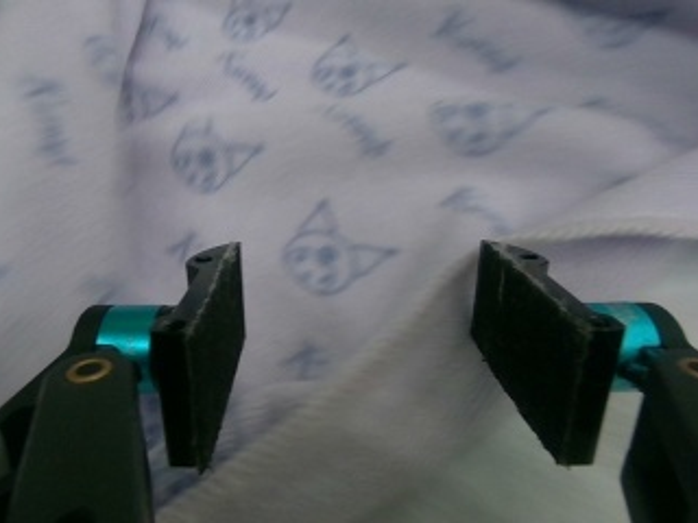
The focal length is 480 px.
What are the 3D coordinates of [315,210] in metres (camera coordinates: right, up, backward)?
(-0.011, 0.016, -0.148)

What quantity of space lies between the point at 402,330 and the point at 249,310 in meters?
0.047

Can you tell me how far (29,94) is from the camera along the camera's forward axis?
0.154 m

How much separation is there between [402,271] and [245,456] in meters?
0.065

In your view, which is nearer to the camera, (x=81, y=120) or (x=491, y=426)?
(x=491, y=426)

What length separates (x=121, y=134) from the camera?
0.527 ft

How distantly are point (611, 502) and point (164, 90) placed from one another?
181mm

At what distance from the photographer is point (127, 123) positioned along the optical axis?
0.165m

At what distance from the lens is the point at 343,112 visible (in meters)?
0.166

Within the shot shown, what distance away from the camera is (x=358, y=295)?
5.29 inches

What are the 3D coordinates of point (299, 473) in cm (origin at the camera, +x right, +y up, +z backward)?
(-1.1, -4.5, -10.0)

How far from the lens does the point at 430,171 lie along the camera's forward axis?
152 millimetres

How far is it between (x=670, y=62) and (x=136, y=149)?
7.28 inches

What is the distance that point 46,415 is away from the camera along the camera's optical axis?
0.056 meters

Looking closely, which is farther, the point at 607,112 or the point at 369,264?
the point at 607,112

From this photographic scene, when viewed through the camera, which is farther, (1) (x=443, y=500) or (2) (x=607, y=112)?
(2) (x=607, y=112)

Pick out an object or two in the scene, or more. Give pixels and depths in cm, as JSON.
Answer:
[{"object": "cloth", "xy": [363, 120], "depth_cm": 16.4}]

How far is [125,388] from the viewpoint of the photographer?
6.1 centimetres
